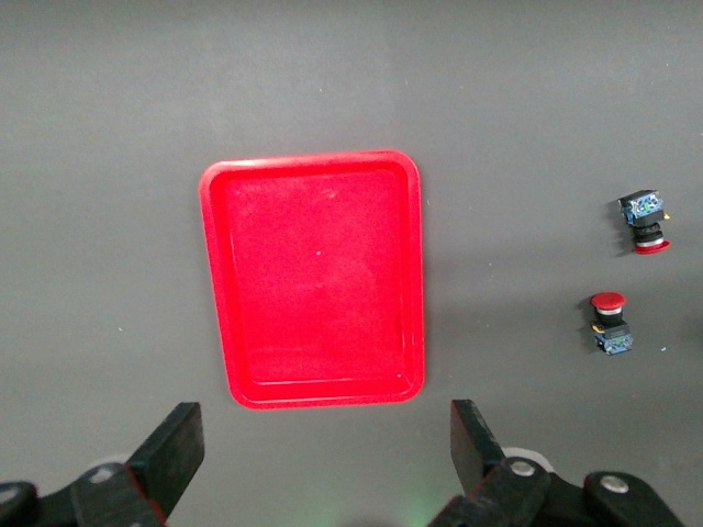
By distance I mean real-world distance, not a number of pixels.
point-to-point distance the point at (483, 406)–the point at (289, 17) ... 570 millimetres
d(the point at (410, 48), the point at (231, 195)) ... 278 millimetres
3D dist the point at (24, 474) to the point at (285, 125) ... 655 millimetres
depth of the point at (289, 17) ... 486 millimetres
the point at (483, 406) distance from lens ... 614 millimetres
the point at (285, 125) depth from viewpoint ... 516 millimetres
